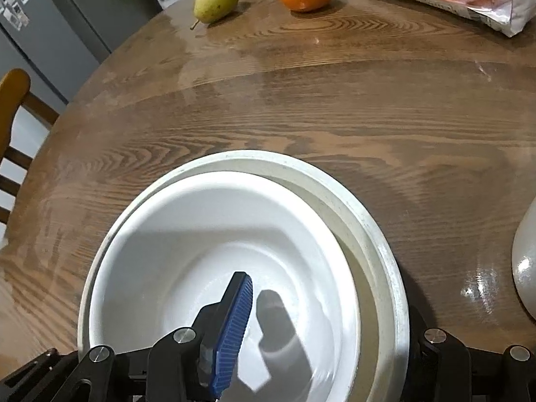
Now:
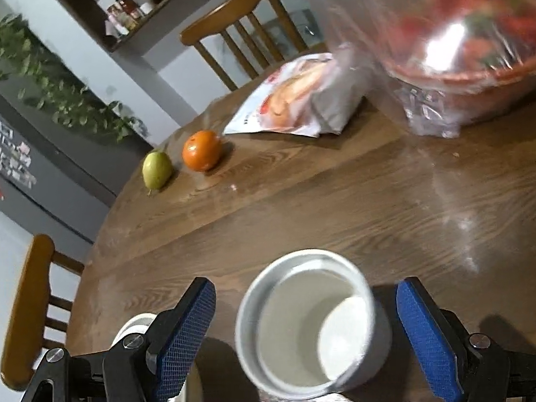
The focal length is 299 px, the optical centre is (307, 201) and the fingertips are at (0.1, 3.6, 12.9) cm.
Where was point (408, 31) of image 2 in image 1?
out of view
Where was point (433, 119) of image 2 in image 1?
out of view
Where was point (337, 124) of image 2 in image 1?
[516, 26]
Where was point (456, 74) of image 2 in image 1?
out of view
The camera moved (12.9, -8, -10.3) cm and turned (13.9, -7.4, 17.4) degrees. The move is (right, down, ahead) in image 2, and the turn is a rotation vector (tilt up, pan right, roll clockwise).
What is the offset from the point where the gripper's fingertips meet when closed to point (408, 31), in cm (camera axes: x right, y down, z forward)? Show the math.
Match in image 1: out of view, so can't triangulate
Estimated depth ≈ 19.8 cm
Right of the camera ≈ 7.9 cm
Down from the camera ≈ -13.4 cm
Offset = (right, down, depth) − fingertips = (7.9, -13.4, 19.8) − (0.1, 3.6, 12.9) = (7.8, -17.0, 6.9) cm
Between the fingers? no
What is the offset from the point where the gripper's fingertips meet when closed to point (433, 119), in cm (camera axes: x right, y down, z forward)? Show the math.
Match in image 1: out of view, so can't triangulate
Estimated depth ≈ 22.5 cm
Right of the camera ≈ 10.4 cm
Down from the camera ≈ -6.8 cm
Offset = (right, down, depth) − fingertips = (10.4, -6.8, 22.5) − (0.1, 3.6, 12.9) = (10.3, -10.4, 9.6) cm
Between the fingers? no
